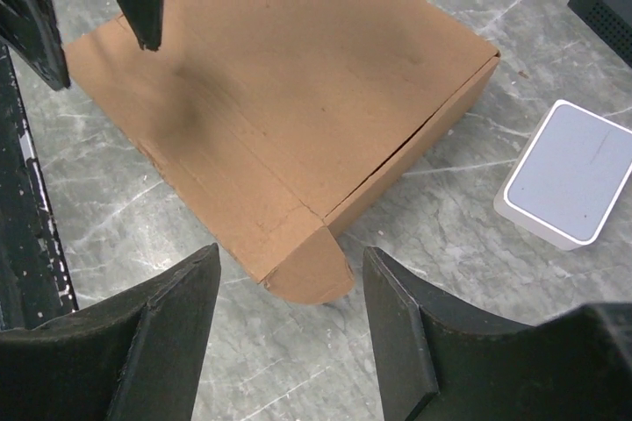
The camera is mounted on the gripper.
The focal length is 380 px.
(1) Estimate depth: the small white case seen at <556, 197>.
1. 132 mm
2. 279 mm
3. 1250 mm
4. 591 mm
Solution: 2.
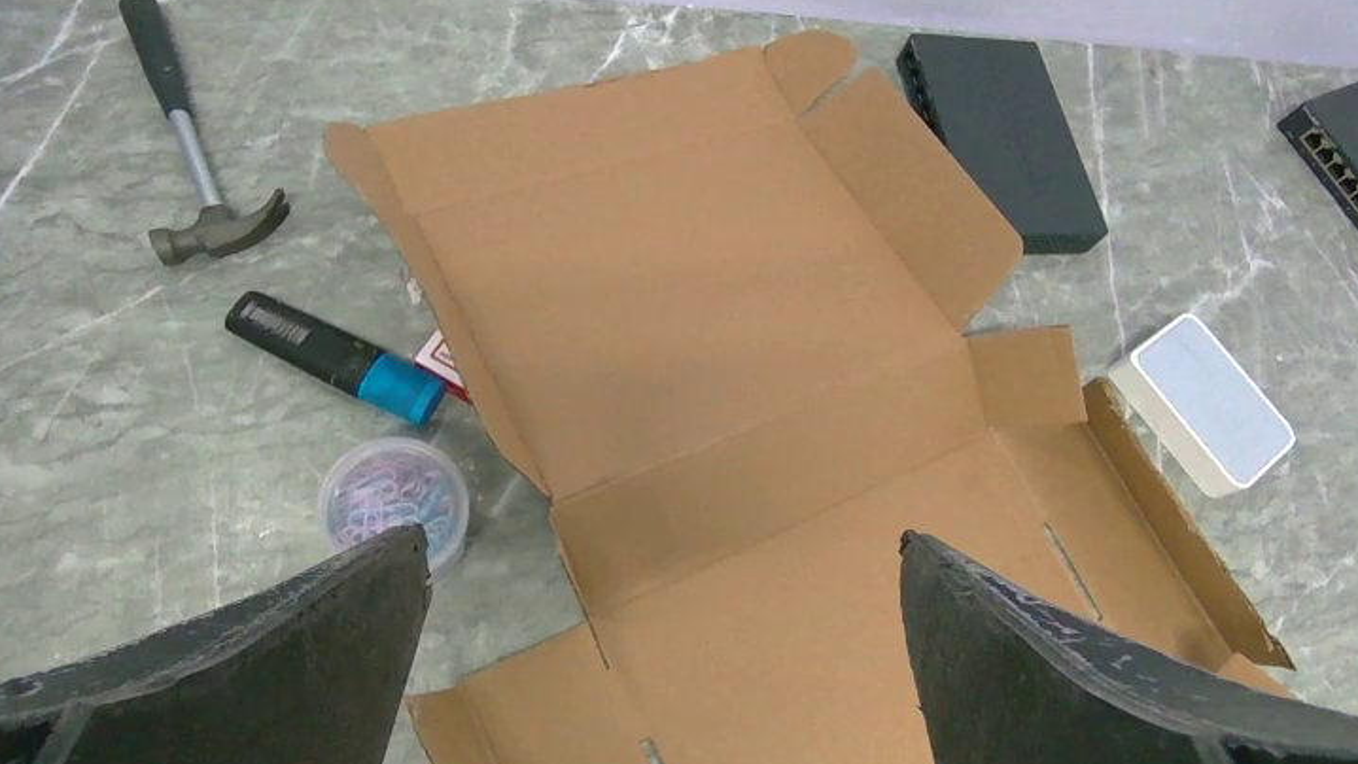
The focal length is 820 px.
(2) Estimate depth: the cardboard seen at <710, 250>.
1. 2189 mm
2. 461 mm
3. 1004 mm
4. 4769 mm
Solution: 2.
